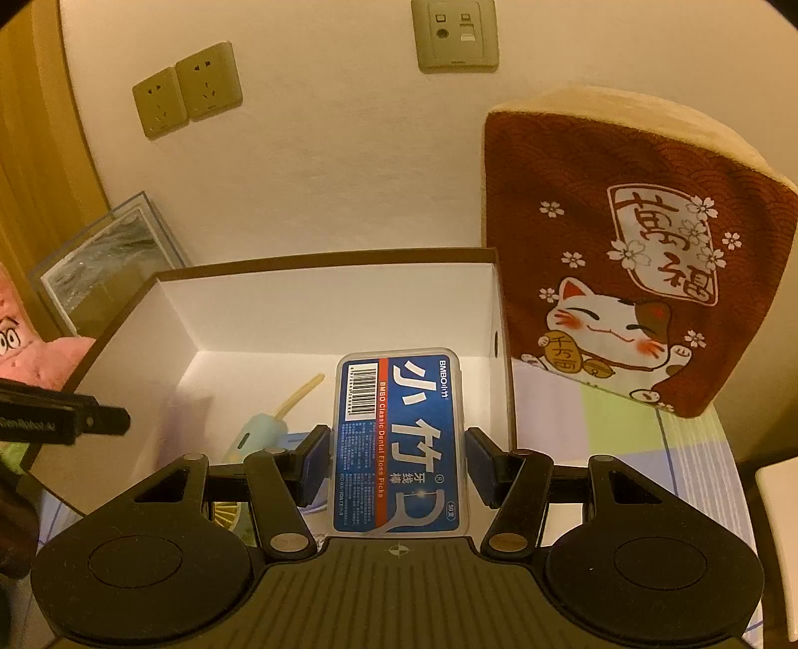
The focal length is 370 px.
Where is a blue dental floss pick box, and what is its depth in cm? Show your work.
Position in the image: (402, 440)
Edge pixels: (332, 444), (461, 441)
Apparent size = sqrt((461 - 332)**2 + (444 - 441)**2) = 129 px
Actual size ~ 4.6 cm
Depth = focal length * actual size / apparent size = 370 * 4.6 / 129 = 13.2 cm
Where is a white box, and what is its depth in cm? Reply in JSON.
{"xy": [175, 320], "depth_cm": 36.4}
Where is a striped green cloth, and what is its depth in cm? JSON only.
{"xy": [624, 435], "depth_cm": 26.4}
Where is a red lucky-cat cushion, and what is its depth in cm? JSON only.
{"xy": [634, 260], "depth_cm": 21.6}
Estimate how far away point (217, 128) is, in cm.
37.4
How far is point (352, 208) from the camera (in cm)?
44.5
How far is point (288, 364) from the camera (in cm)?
37.1
